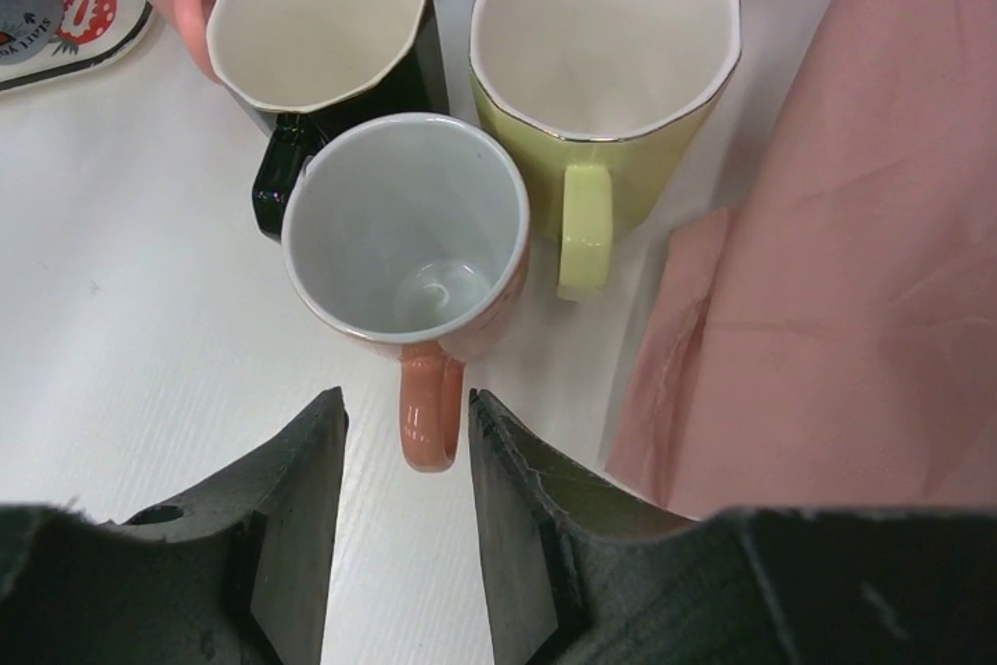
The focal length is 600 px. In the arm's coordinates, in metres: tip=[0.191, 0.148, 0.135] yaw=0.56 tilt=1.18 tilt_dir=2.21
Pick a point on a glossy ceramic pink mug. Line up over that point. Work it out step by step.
Glossy ceramic pink mug: at (403, 241)
Where the gripper would land: (438, 428)
Offset right in the picture ~ -0.021 m
Offset up in the picture ~ 0.087 m
Picture right, in the arm's axes = (cos(yaw), sin(yaw)) = (cos(0.56), sin(0.56)) = (0.847, 0.531)
Picture up, in the arm's axes = (-sin(yaw), cos(yaw)) = (-0.531, 0.847)
Move = offset right * picture right + offset up * picture up = -0.021 * (0.847, 0.531) + 0.087 * (-0.531, 0.847) = (-0.064, 0.063) m
Target = tip + move = (0.191, 0.148) + (-0.064, 0.063) = (0.127, 0.211) m
Distance to move = sqrt((-0.064)**2 + 0.063**2) = 0.090 m
Lined up before the move (within 0.02 m)? 0.090 >= 0.02, so no
